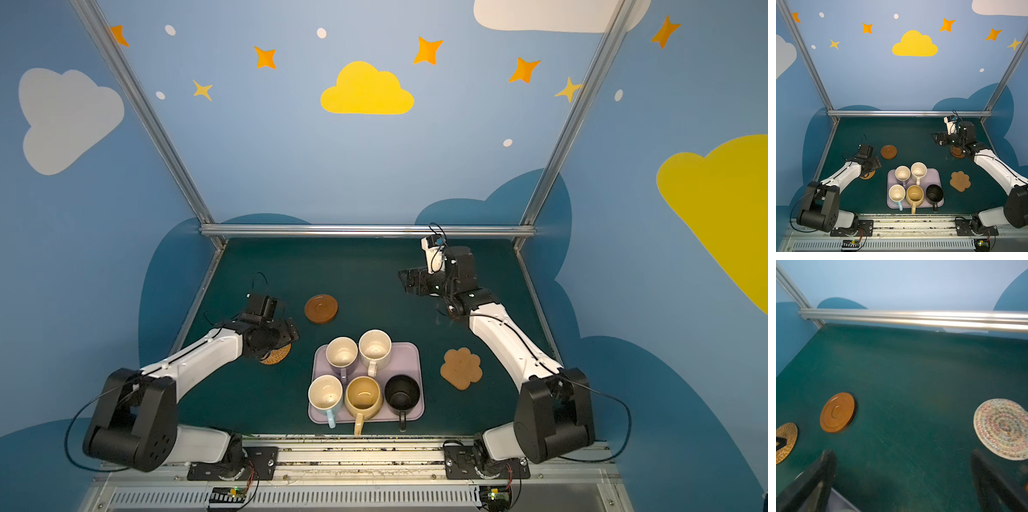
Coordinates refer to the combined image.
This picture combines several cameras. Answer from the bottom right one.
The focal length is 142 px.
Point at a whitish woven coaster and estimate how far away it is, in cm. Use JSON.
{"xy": [1006, 428], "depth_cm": 27.2}
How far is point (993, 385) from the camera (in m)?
0.327
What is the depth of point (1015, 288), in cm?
30.0
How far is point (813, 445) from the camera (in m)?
0.379
